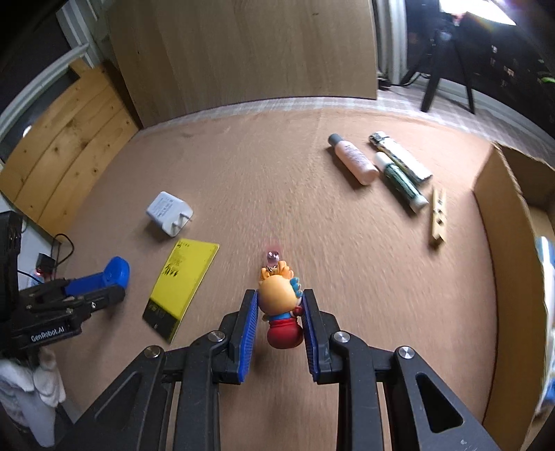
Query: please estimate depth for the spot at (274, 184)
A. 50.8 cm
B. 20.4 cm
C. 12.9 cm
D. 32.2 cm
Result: B
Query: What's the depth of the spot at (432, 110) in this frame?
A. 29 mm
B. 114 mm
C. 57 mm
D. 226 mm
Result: D
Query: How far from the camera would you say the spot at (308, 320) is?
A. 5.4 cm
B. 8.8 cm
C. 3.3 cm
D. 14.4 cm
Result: B
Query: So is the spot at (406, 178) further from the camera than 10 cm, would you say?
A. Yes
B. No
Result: A
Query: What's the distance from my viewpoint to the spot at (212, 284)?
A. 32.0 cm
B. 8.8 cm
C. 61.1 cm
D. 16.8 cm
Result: D
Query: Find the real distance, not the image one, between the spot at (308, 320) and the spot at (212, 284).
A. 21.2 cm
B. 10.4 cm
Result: B
